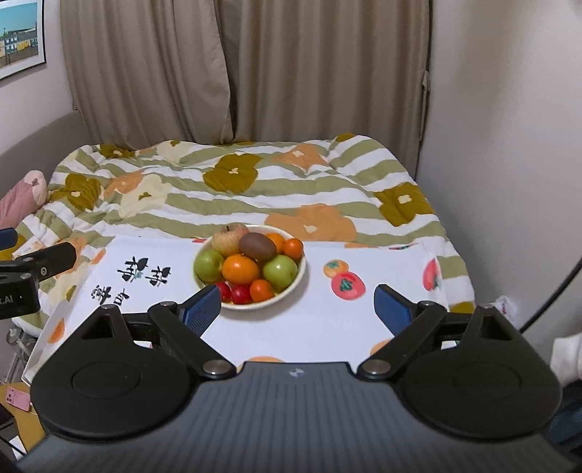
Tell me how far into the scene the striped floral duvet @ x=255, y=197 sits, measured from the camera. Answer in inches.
approximately 39.5 inches
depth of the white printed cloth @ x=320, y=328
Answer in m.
approximately 0.387 metres
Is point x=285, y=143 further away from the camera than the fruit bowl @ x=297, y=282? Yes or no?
yes
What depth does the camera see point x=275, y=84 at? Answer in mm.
approximately 1267 millimetres
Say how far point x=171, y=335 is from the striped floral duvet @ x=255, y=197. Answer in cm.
approximately 94.9 centimetres
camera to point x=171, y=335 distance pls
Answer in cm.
approximately 6.9 centimetres
